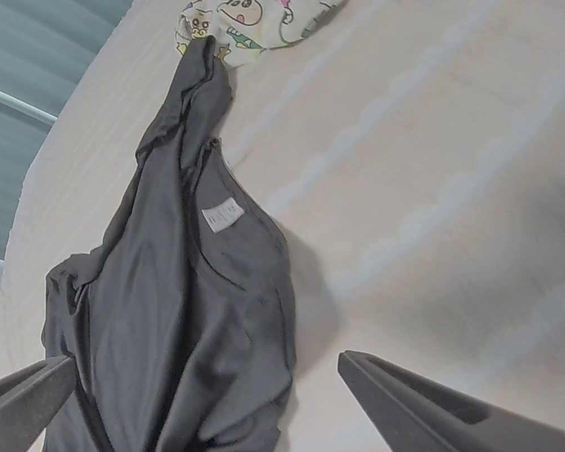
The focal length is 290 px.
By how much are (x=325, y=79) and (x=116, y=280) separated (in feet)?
0.981

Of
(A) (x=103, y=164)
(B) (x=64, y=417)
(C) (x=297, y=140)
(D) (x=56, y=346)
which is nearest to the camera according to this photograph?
(C) (x=297, y=140)

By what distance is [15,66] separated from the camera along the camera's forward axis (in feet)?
3.082

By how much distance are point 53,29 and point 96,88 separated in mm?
799

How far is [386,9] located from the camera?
20.8 centimetres

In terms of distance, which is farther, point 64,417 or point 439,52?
point 64,417

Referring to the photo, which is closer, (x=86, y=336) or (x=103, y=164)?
(x=86, y=336)

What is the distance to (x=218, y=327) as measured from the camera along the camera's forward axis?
20.1cm

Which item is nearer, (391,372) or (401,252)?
(391,372)

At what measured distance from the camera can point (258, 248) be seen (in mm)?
210

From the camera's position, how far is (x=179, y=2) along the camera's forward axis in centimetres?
49.4

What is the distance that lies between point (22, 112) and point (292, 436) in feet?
6.198

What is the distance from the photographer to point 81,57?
1.116 m

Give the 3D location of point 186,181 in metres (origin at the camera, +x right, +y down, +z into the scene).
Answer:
(-0.091, -0.044, 0.268)

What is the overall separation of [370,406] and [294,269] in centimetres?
11.7

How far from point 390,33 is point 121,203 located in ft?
1.097

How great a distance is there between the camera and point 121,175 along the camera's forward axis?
0.380 metres

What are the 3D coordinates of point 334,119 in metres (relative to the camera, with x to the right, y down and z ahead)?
(0.040, -0.076, 0.209)

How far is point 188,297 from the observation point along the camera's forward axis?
223mm

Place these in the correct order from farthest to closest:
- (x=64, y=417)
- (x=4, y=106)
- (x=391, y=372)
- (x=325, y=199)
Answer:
(x=4, y=106)
(x=64, y=417)
(x=325, y=199)
(x=391, y=372)

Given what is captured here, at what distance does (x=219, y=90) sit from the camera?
0.268 meters

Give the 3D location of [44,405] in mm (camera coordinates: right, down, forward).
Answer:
(-64, 54, 57)

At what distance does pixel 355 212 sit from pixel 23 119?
1.870m
